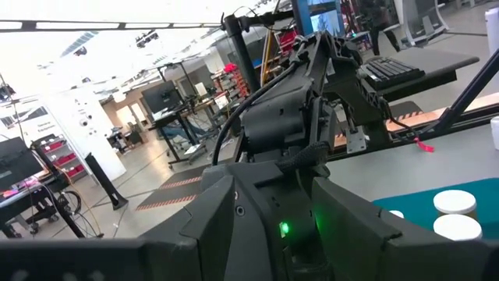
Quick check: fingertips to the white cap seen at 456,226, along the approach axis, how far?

The forward distance from the fingertips along the approach axis to the white cap seen at 456,226 is 150 mm.

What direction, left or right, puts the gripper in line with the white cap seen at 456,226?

To bring the tool in line with the white cap seen at 456,226, nudge it right.

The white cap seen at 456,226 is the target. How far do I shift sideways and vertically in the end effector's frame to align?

In the gripper's own frame, pointing the fingers straight at the white cap seen at 456,226 calls for a shift of 233 mm to the right and 140 mm down.

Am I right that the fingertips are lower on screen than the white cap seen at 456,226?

No.

